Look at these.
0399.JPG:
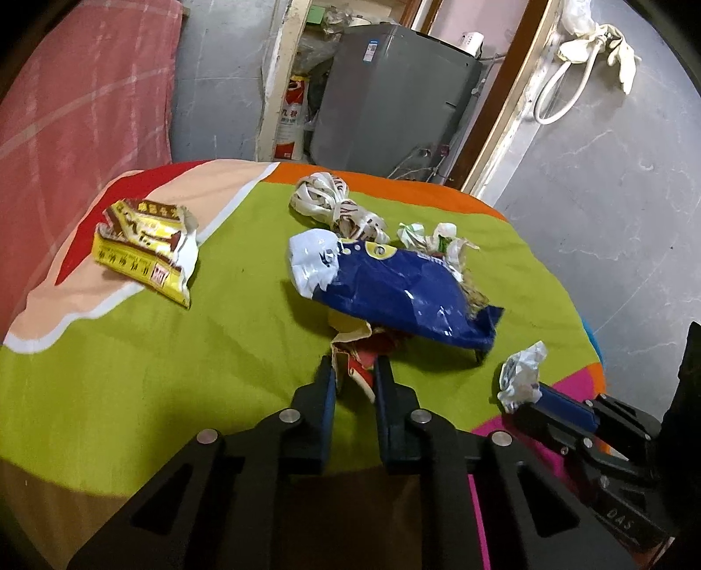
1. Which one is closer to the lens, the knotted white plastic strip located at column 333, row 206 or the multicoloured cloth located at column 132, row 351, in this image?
the multicoloured cloth
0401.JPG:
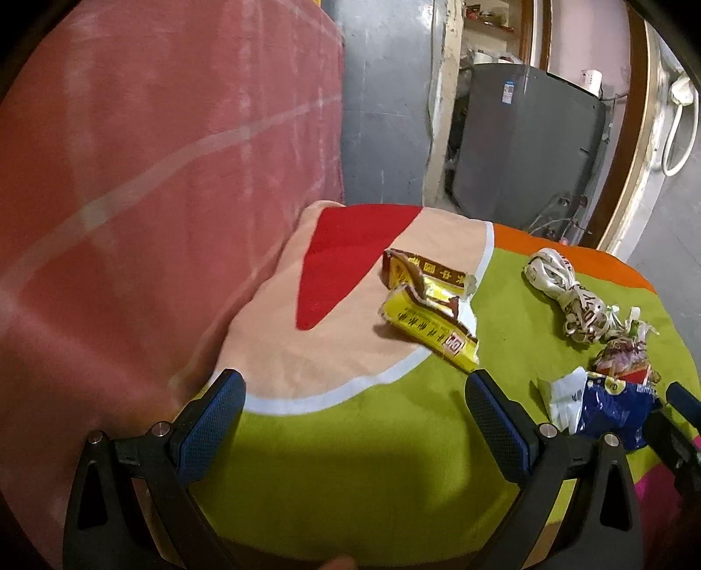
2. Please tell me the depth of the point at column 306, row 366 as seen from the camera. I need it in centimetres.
about 12.0 cm
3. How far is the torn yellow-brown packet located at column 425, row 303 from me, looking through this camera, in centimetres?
about 12.1 cm
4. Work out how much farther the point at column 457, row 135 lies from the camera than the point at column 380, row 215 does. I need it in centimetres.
about 98.0 cm
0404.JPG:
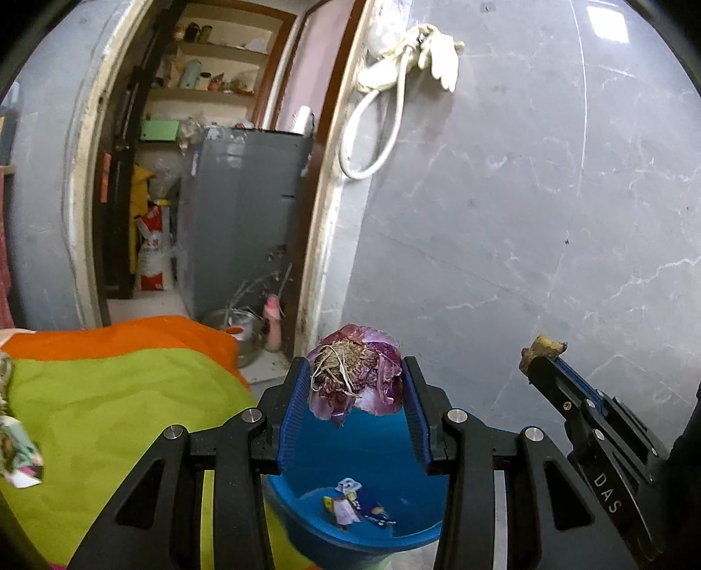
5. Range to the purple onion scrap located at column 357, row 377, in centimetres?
about 10.2 cm
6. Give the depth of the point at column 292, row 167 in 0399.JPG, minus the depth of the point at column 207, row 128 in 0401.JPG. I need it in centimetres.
15.4 cm
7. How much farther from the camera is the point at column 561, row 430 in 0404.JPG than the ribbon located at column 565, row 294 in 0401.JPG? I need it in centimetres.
23.2 cm
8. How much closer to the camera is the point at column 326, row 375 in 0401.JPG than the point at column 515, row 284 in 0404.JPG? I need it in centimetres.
37.7 cm
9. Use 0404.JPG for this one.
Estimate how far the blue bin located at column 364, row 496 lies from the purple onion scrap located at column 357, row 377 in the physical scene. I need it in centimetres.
about 49.1 cm
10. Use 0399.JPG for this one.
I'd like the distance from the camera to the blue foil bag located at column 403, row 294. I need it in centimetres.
about 11.5 cm
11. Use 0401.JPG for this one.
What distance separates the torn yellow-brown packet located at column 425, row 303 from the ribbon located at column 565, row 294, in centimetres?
about 13.7 cm
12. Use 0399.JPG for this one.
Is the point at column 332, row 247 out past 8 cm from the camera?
yes
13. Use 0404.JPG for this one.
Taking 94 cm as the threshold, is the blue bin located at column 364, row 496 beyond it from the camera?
no
